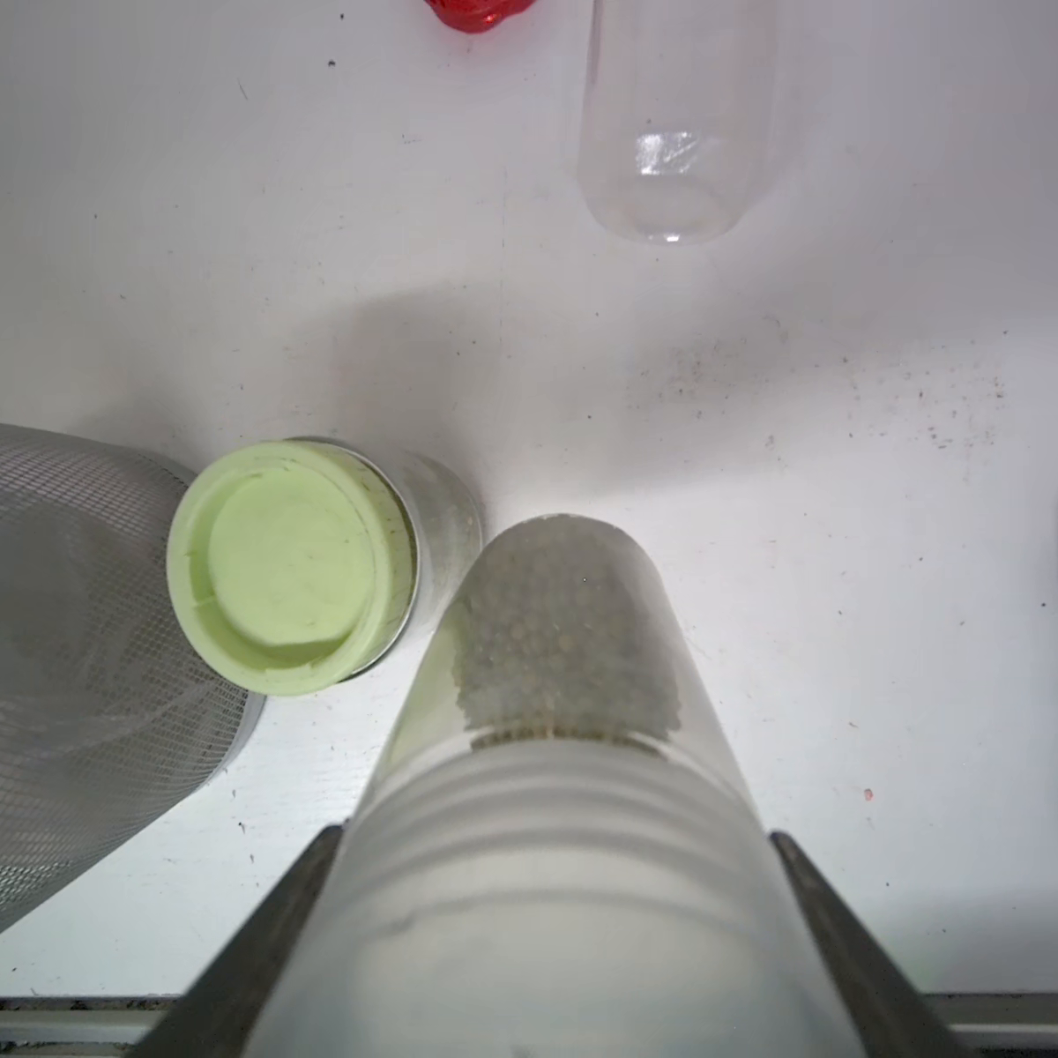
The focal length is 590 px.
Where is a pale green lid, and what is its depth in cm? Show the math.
Position in the image: (288, 538)
Edges: (290, 441), (290, 694)
Apparent span = 694 − 441 = 253 px
Actual span ≈ 7.9 cm
Depth = focal length × actual span ÷ apparent span = 590 × 7.9 ÷ 253 = 18.4 cm
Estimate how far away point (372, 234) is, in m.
0.30
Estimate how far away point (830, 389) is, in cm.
26.9
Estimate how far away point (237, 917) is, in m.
0.33
